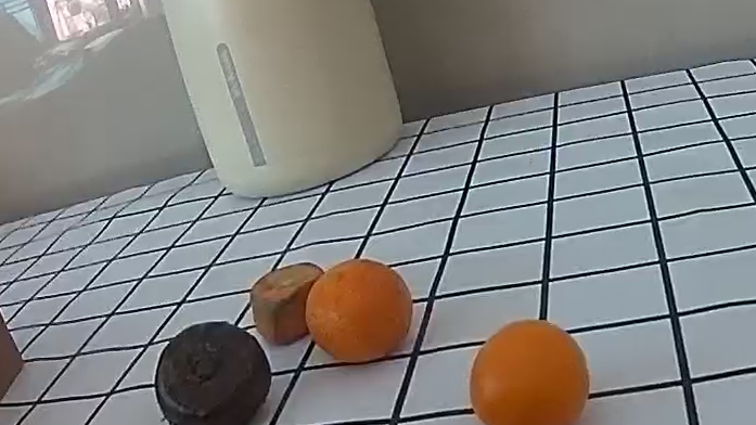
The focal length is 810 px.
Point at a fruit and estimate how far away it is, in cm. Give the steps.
Location: (360, 305)
Opposite edges: (306, 310), (411, 310)
Span in the image = 411 - 306 = 105 px
Real span ≈ 3.8 cm
Distance from the camera = focal length * real span / span in the image = 810 * 3.8 / 105 = 29.3 cm
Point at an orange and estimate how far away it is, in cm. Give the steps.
Location: (529, 384)
Opposite edges: (469, 381), (589, 381)
Span in the image = 589 - 469 = 120 px
Real span ≈ 3.4 cm
Distance from the camera = focal length * real span / span in the image = 810 * 3.4 / 120 = 22.9 cm
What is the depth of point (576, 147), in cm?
45.0
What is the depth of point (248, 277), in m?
0.405
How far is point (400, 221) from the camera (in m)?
0.420
